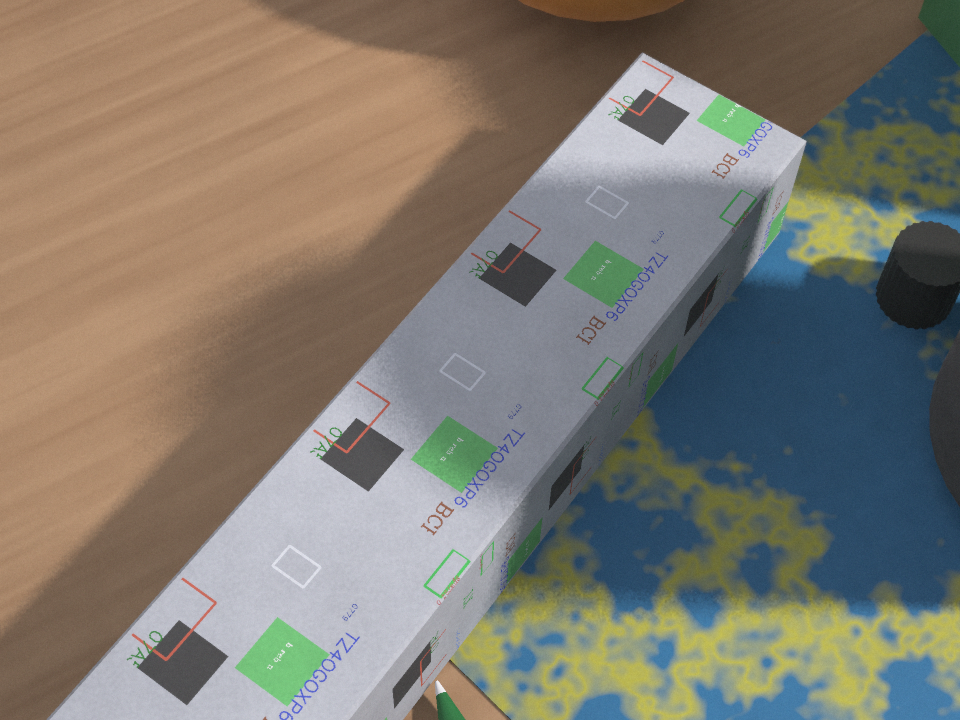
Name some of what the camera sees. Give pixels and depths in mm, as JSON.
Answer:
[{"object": "cap", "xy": [921, 275], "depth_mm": 353}]

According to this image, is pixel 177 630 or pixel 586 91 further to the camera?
pixel 586 91

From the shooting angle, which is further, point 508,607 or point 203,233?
point 203,233

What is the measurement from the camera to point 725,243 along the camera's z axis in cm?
33.5

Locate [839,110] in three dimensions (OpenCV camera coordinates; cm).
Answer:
(9.0, -6.2, 40.0)

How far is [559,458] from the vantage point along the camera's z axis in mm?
312

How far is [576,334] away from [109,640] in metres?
0.113

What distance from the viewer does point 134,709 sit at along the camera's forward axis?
0.923 feet

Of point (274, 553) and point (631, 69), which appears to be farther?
point (631, 69)

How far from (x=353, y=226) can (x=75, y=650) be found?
118 millimetres

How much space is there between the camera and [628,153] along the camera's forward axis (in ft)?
1.137

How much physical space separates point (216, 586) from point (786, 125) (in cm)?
19.0

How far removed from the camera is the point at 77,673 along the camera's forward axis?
1.058 feet

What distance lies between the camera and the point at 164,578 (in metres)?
0.333

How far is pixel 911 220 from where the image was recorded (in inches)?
15.07

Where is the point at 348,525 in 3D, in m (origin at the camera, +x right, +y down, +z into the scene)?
(-0.025, 0.031, 0.300)

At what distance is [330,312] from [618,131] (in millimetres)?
77

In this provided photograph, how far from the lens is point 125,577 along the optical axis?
333 millimetres
